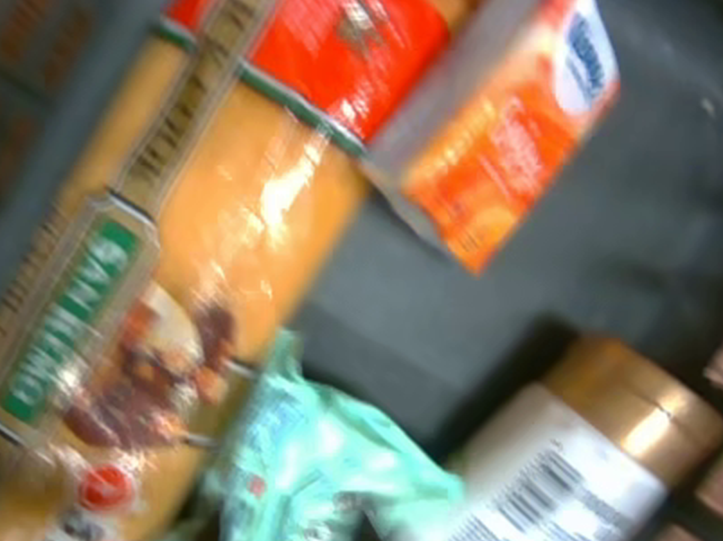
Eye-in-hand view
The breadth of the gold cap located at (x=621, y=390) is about 1.1 in.
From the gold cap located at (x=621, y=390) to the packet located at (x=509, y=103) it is 3.7 in.
